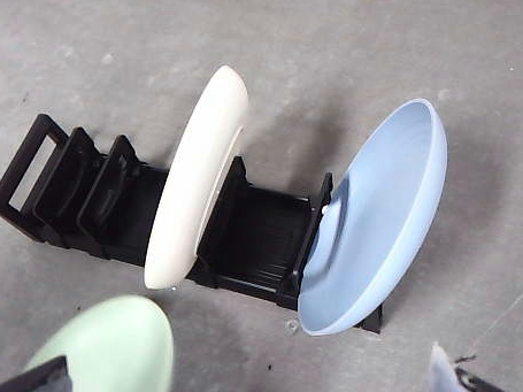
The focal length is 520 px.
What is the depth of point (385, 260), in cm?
32.0
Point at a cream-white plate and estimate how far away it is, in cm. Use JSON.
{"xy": [195, 175], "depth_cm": 36.2}
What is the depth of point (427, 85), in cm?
56.0
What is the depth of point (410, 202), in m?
0.327
